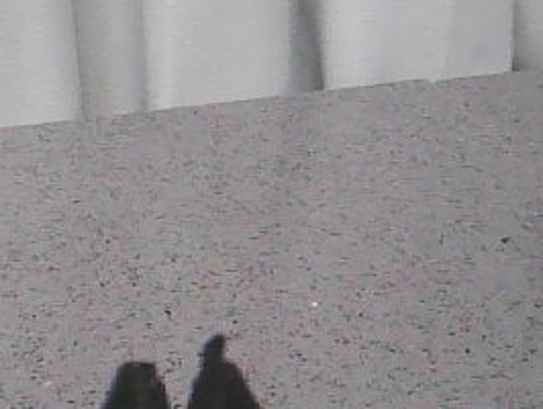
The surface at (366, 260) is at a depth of 0.48 meters.
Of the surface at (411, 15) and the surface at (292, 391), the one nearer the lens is the surface at (292, 391).
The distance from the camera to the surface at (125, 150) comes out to 0.55 meters.
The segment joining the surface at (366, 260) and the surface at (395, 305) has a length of 0.03 meters.
